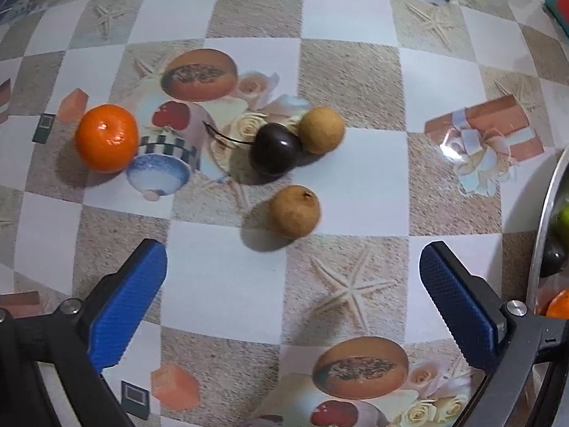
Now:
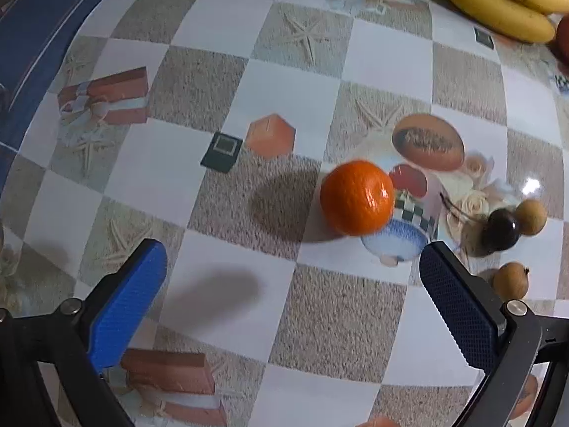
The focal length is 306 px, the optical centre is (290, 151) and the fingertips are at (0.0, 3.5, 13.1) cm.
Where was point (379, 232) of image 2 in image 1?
[140, 169]
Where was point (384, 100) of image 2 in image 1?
[158, 50]
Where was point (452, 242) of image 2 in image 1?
[218, 171]
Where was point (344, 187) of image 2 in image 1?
[80, 130]
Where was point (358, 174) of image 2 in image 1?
[91, 118]
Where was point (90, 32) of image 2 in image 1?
out of view
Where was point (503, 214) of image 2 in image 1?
[266, 131]
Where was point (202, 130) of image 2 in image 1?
[35, 115]
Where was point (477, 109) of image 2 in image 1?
[259, 30]
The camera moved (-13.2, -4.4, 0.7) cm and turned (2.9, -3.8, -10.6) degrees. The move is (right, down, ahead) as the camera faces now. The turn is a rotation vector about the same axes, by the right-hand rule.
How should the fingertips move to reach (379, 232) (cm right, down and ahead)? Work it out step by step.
Same point in image 1: (140, 169)
Lens distortion: too large to triangulate
Depth by eye ~ 16.9 cm
Right of the camera ~ 5.2 cm
Down from the camera ~ 4.7 cm
From the fingertips = (right, down, depth) - fingertips = (5.2, 4.7, 16.9) - (0.0, 3.5, 13.1) = (5.2, 1.2, 3.8) cm
Between the fingers? no
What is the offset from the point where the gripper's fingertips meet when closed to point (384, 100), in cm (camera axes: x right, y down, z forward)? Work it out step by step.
Same point in image 1: (158, 50)
Lens distortion: too large to triangulate
Depth by eye ~ 20.0 cm
Right of the camera ~ 6.4 cm
Down from the camera ~ -3.5 cm
From the fingertips = (right, down, depth) - fingertips = (6.4, -3.5, 20.0) - (0.0, 3.5, 13.1) = (6.4, -7.0, 6.9) cm
Between the fingers? no
